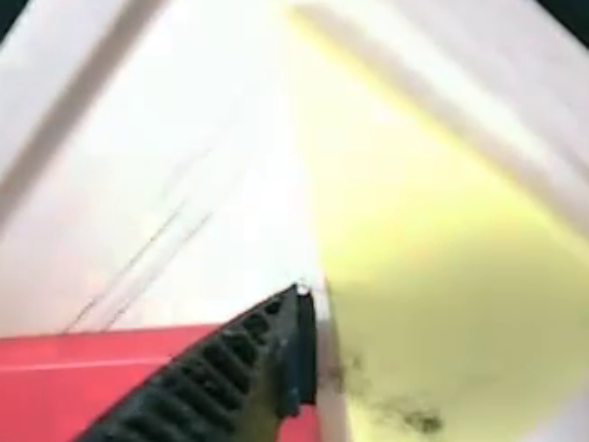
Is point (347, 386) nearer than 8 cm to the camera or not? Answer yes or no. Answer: No
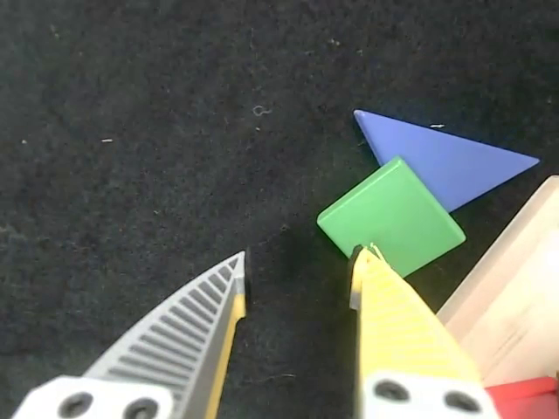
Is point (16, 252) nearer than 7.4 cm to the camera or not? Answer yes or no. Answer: No
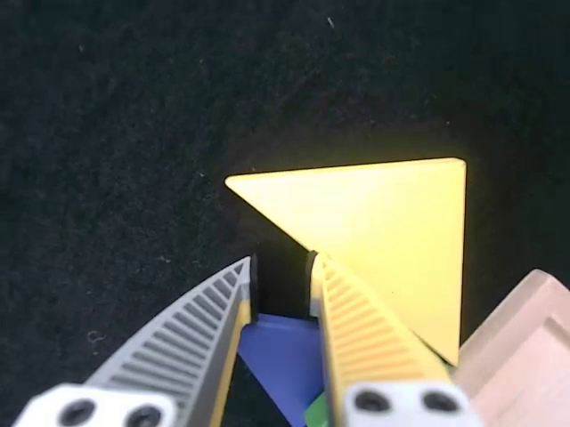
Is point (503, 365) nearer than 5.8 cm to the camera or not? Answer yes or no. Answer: No
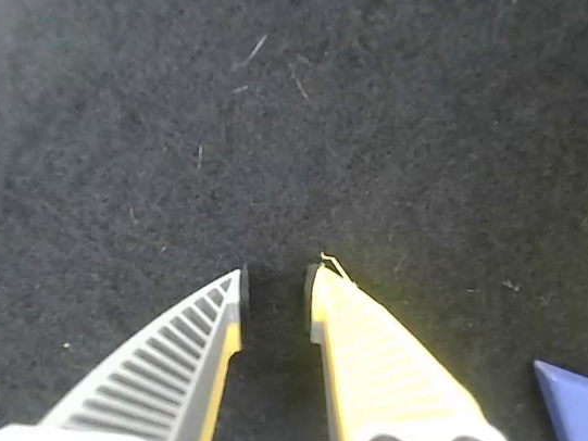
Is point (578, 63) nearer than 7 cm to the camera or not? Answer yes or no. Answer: No
